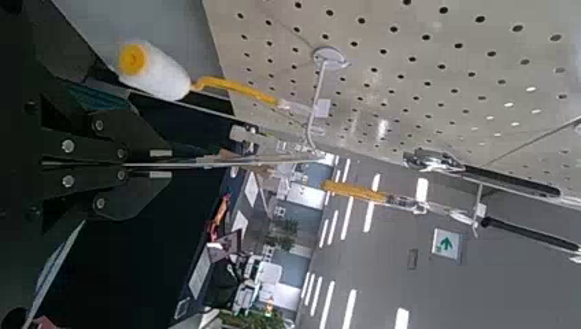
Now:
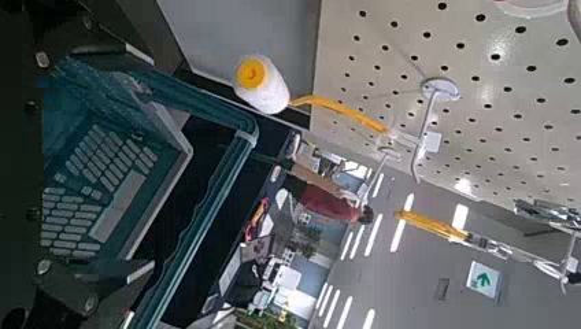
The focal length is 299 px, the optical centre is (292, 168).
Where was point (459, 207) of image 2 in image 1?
[421, 181]
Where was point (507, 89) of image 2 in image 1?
[383, 52]
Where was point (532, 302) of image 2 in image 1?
[489, 257]
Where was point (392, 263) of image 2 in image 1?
[367, 243]
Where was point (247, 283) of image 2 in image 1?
[224, 283]
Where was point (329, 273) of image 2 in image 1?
[310, 262]
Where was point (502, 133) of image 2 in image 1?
[395, 95]
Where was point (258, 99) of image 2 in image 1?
[147, 84]
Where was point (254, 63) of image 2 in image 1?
[133, 49]
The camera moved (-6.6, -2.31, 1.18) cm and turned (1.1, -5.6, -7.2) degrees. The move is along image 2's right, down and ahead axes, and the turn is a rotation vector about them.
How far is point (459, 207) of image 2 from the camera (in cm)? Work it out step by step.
Match in image 1: (421, 181)
Lens distortion: small
Without the rotation = (421, 181) rotated by (-1.1, 5.6, 7.2) degrees = (454, 206)
Shift in x = 454 - 459 = -5 px, too small to triangulate
Depth ≈ 376.1 cm
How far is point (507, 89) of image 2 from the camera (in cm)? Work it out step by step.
Match in image 1: (383, 52)
Lens distortion: small
Without the rotation = (383, 52) rotated by (-1.1, 5.6, 7.2) degrees = (429, 69)
Shift in x = 429 - 507 = -78 px
Pixels from centre = 429 - 292 = 137 px
Depth = (focal length · move right - pixels from centre · move ahead) / shift = (299 · (-6.6) - 137 · 1.18) / (-78) = (-1973.4 - 161.66) / (-78) = -2135.06 / (-78) = 27.4 cm
